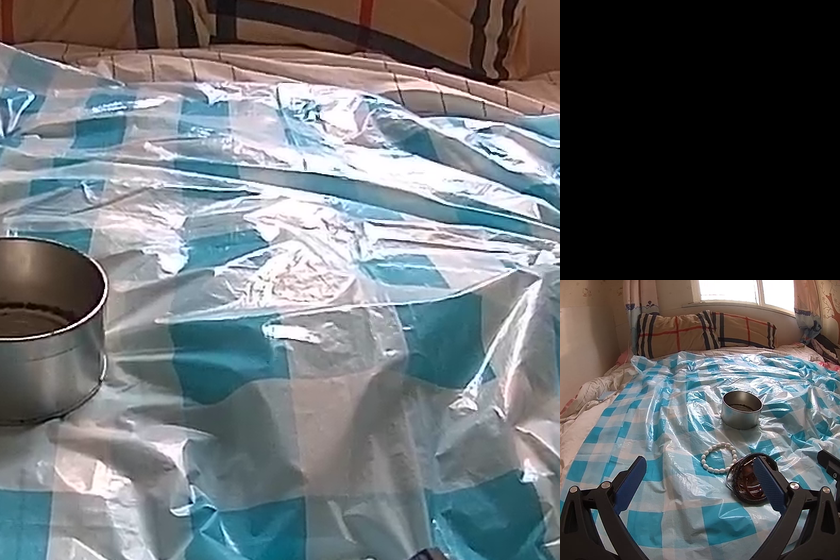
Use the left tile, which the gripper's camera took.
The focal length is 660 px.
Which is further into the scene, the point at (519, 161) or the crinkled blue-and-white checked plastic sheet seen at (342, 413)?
point at (519, 161)
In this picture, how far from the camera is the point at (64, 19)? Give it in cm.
91
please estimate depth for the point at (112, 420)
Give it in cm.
29
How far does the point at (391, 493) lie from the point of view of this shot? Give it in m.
0.26
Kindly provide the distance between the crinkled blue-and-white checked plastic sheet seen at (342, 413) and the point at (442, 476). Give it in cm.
5
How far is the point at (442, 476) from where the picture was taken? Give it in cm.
27
